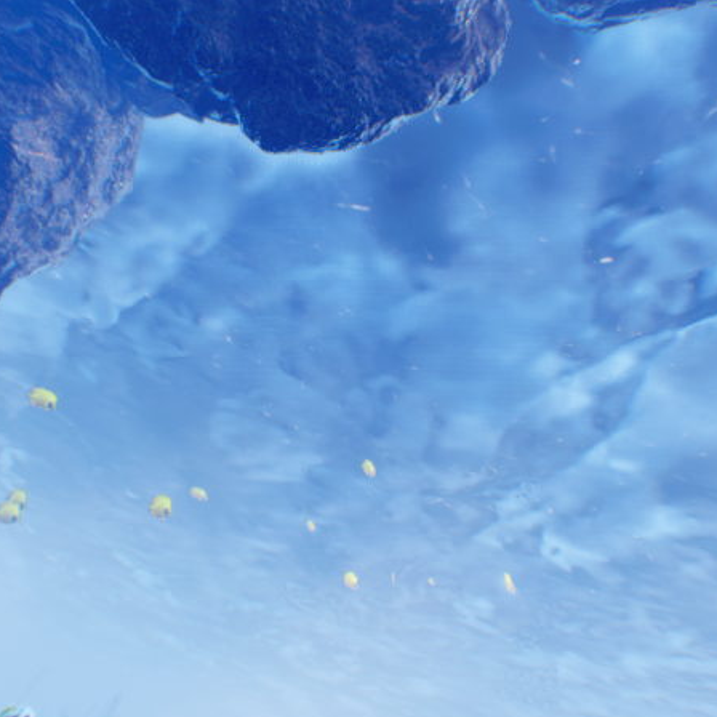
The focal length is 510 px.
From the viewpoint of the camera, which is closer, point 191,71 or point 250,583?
point 191,71

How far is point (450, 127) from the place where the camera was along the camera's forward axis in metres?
8.42

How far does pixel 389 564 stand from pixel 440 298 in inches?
549

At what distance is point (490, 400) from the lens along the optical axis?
1289cm

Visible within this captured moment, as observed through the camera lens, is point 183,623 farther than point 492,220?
Yes

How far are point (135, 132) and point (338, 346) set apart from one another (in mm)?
6473

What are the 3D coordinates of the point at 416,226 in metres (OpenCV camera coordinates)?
(1.09, -2.55, 9.85)

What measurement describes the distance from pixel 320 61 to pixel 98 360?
13394mm

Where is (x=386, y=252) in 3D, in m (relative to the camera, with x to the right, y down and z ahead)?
(0.54, -2.18, 10.42)

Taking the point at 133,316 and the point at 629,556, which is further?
the point at 629,556

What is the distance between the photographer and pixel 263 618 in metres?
31.1

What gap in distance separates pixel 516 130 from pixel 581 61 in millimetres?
1227

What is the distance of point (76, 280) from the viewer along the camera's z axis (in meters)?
13.2

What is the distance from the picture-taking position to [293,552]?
22.7 metres

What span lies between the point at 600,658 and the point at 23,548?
114 feet

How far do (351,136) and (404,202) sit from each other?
13.4ft

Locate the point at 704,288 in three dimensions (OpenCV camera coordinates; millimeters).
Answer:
(6141, -1264, 9552)

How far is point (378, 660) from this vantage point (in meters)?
31.1

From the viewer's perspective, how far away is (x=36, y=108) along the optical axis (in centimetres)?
699

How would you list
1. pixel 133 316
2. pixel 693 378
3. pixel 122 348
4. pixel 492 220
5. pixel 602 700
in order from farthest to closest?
1. pixel 602 700
2. pixel 122 348
3. pixel 133 316
4. pixel 693 378
5. pixel 492 220

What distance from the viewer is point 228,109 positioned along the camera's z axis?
233 inches

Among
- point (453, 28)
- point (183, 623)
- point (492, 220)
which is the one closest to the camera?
point (453, 28)

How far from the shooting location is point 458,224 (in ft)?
31.7
